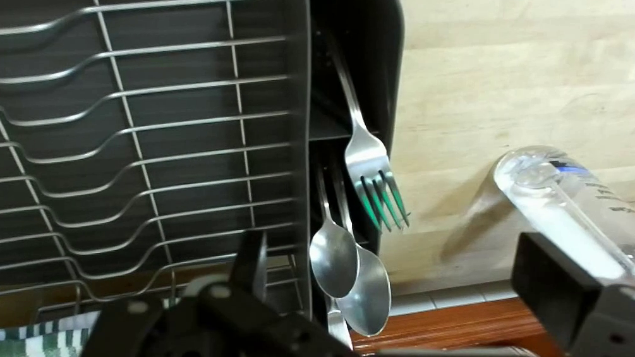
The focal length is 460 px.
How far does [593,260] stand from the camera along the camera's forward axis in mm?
456

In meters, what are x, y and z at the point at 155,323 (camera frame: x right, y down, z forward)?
(-0.036, 0.032, 0.101)

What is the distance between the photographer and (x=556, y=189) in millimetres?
507

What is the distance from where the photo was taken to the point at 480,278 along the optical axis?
651 millimetres

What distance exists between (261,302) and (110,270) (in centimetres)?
35.6

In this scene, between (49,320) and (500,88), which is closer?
(49,320)

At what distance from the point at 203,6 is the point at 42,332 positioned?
0.964 ft

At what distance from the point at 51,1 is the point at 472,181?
44.0 centimetres

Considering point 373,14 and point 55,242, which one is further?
point 55,242

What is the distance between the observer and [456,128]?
1.607 ft

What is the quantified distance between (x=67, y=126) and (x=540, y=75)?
431 millimetres

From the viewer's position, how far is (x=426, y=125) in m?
0.48

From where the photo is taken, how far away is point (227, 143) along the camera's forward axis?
37.9 cm

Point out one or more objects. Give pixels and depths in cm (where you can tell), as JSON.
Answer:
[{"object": "likely silver knife", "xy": [338, 328]}, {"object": "dishrack", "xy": [127, 133], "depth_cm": 35.2}]

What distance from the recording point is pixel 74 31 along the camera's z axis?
0.990 ft

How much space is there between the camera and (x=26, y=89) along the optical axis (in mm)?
313

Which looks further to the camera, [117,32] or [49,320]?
[49,320]

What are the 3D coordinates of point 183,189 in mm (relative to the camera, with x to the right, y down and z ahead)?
(-115, 10, 394)
